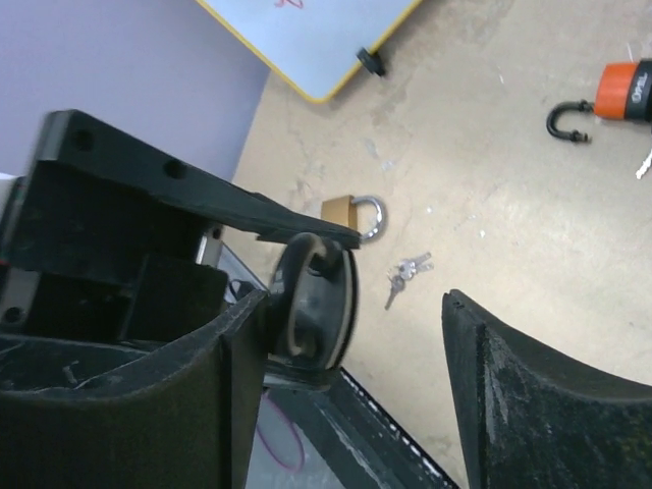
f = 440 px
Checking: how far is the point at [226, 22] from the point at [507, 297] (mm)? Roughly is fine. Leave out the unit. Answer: 461
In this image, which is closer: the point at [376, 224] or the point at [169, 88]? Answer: point at [376, 224]
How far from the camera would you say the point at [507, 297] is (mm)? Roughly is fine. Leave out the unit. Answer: 406
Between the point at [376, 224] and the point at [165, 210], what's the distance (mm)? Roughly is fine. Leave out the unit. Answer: 350
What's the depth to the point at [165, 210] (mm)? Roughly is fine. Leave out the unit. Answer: 207
